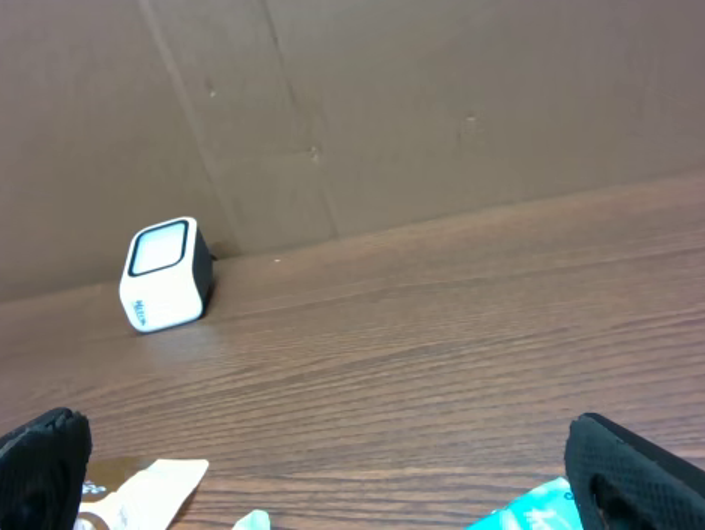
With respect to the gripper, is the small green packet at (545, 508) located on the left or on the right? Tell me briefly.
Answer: Pretty sure it's right.
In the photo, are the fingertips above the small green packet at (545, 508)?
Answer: Yes.
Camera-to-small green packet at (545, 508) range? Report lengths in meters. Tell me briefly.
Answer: 0.226 meters.
